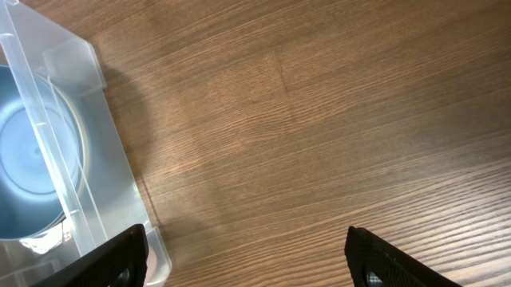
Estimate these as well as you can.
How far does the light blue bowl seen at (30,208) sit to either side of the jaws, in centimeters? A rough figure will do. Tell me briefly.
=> Estimate: 29 centimeters left.
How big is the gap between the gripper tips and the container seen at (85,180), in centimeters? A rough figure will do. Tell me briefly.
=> Around 24 centimeters, I'd say.
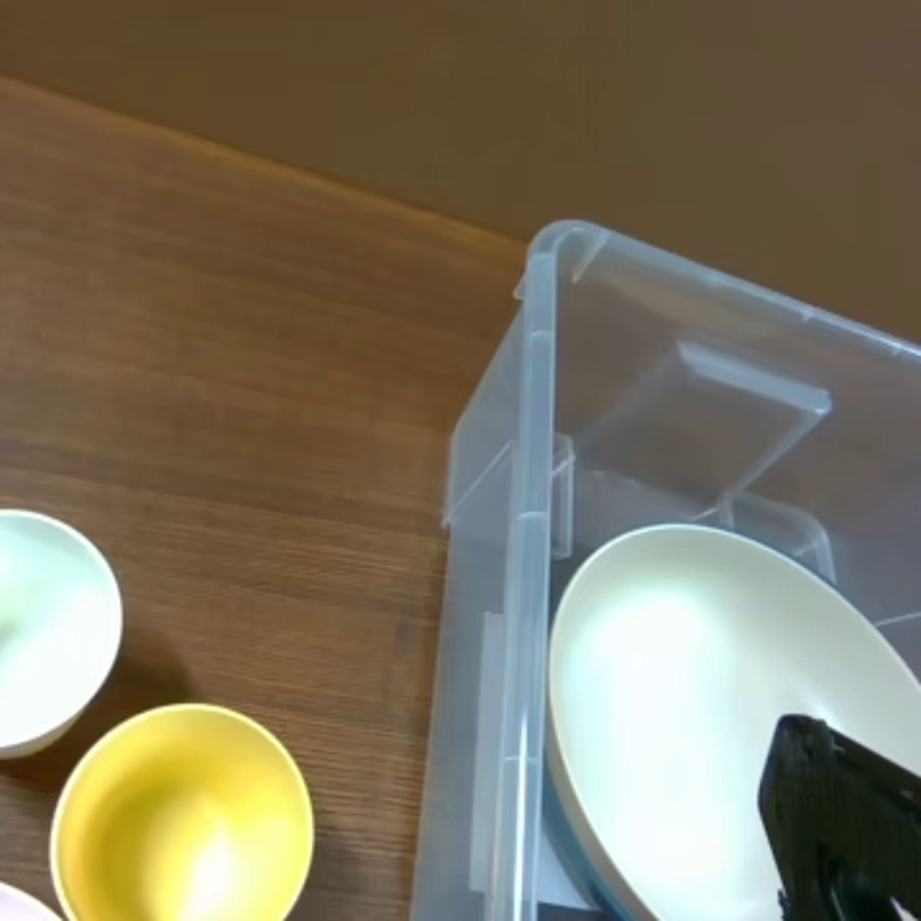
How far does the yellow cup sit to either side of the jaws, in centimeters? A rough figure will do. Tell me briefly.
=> Estimate: 7 centimeters left.
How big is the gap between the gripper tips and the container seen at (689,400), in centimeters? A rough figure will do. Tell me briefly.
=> Around 37 centimeters, I'd say.
